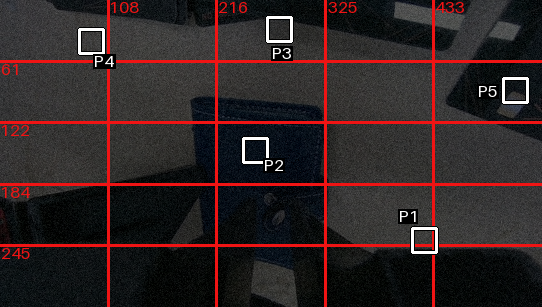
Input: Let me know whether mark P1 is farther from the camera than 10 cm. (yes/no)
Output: Yes.
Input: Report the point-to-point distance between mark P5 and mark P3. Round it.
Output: From mark P5 to mark P3 it is 11 cm.
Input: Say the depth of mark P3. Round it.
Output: As far as I can tell, mark P3 is 14 cm from the camera.
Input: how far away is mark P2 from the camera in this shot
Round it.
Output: In camera coordinates, mark P2 has a depth of 15 cm.
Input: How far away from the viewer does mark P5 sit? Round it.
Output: Mark P5 sits 13 cm from the camera.
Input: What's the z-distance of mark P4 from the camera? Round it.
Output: The camera is separated from mark P4 by 16 cm.
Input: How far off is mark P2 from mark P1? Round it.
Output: The straight-line distance between mark P1 and mark P2 is 12 cm.
